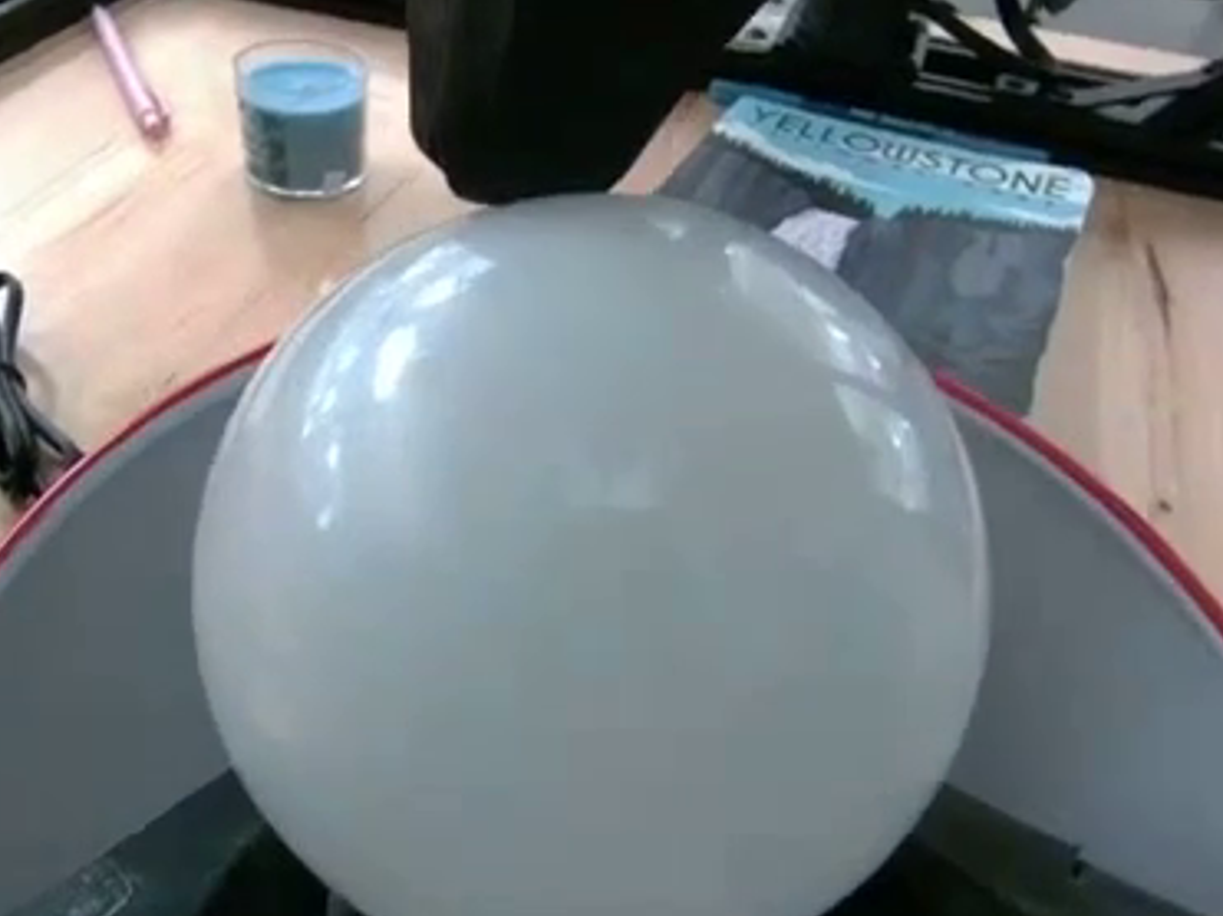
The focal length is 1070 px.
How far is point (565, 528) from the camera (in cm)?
6.6
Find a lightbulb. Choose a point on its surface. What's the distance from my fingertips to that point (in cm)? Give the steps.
Where the fingertips would meet: pixel (568, 778), depth ≈ 11.0 cm
Lightbulb: pixel (585, 584), depth ≈ 6.6 cm
Ahead = object depth − fingertip depth = 6.6 − 11.0 = -4.4 cm
Right of the fingertips ≈ -0.3 cm
Down from the fingertips ≈ -1.9 cm
Straight-line distance = √(ahead² + right² + down²) = √((-4.4)² + (-0.3)² + (-1.9)²) = 4.8 cm
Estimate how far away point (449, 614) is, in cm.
6.7
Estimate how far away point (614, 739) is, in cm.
6.7
